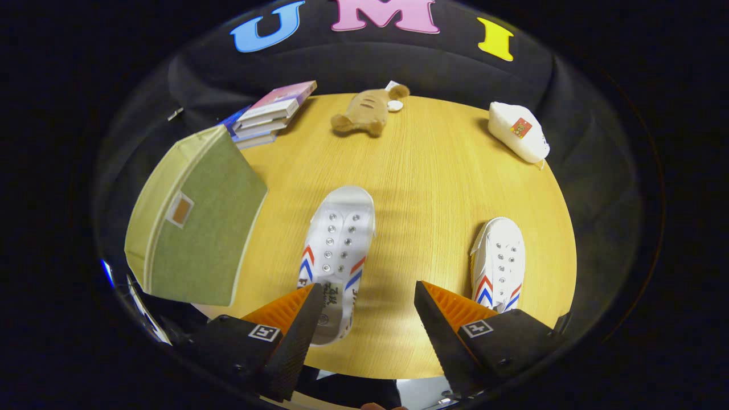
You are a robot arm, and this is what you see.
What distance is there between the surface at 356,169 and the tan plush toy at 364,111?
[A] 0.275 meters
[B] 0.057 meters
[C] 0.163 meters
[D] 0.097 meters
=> C
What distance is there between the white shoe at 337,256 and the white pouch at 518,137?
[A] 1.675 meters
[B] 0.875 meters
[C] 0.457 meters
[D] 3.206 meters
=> C
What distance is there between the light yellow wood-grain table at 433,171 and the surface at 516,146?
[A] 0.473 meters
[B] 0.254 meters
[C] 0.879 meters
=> B
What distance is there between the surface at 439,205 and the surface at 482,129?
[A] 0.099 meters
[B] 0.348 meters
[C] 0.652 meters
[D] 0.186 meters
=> B
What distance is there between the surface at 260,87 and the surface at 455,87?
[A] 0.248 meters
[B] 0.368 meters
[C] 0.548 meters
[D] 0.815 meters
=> D
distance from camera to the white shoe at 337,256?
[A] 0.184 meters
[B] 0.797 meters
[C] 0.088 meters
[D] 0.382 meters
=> A
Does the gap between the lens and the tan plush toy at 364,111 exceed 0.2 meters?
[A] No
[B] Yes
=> B
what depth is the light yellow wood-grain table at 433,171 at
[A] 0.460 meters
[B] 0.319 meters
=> B
